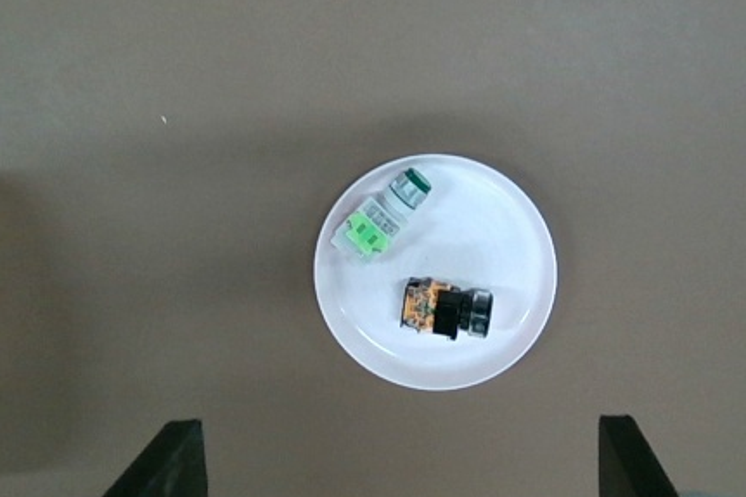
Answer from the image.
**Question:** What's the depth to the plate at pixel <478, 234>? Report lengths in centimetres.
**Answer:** I'd say 51.7 cm.

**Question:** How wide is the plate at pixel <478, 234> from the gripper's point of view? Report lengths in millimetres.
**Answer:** Just about 184 mm.

